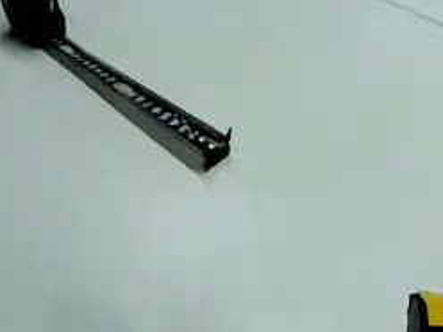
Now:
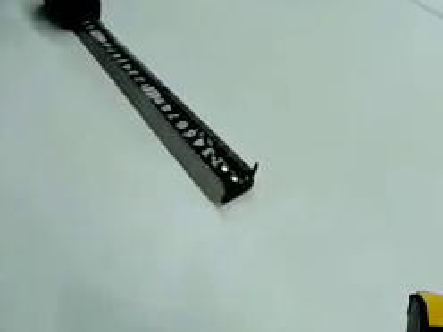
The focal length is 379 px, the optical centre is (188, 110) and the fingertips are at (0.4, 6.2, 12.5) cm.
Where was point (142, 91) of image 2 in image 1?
[114, 89]
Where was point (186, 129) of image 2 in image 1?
[161, 113]
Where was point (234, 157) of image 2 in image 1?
[209, 129]
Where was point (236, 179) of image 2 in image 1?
[214, 145]
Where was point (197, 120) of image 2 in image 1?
[170, 104]
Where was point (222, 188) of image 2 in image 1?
[201, 156]
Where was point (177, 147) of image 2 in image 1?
[154, 129]
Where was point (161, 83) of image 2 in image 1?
[132, 79]
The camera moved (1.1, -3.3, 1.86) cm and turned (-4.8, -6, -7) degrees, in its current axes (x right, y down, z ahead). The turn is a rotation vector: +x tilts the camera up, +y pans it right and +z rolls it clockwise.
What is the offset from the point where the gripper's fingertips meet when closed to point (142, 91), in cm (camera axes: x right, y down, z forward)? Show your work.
Match in image 1: (114, 89)
Lens distortion: small
Without the rotation = (114, 89) rotated by (4.8, 6, 7) degrees = (159, 51)
Parallax in y = 51 - 91 = -40 px
Pixels from centre = 51 - 110 = -59 px
Depth = (focal length × move down - pixels from centre × move ahead) / parallax = (379 × (-3.3) - (-59) × 1.86) / (-40) = (-1250.7 - (-109.74)) / (-40) = -1140.96 / (-40) = 28.5 cm
Right of the camera = (x - centre x) × depth / focal length = (142 - 188) × 28.5 / 379 = -3.5 cm
Down from the camera = (y - centre y) × depth / focal length = (91 - 110) × 28.5 / 379 = -1.4 cm
Offset = (right, down, depth) - fingertips = (-3.5, -1.4, 28.5) - (0.4, 6.2, 12.5) = (-3.9, -7.6, 16.0) cm
If I closed now, would that point be between the fingertips? no
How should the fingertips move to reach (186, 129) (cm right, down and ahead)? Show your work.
Match in image 1: (161, 113)
Lens distortion: small
Without the rotation = (161, 113) rotated by (4.8, 6, 7) degrees = (202, 80)
Parallax in y = 80 - 129 = -49 px
Pixels from centre = 80 - 110 = -30 px
Depth = (focal length × move down - pixels from centre × move ahead) / parallax = (379 × (-3.3) - (-30) × 1.86) / (-49) = (-1250.7 - (-55.8)) / (-49) = -1194.9 / (-49) = 24.4 cm
Right of the camera = (x - centre x) × depth / focal length = (186 - 188) × 24.4 / 379 = -0.1 cm
Down from the camera = (y - centre y) × depth / focal length = (129 - 110) × 24.4 / 379 = 1.2 cm
Offset = (right, down, depth) - fingertips = (-0.1, 1.2, 24.4) - (0.4, 6.2, 12.5) = (-0.5, -5.0, 11.9) cm
If I closed now, would that point be between the fingertips? no
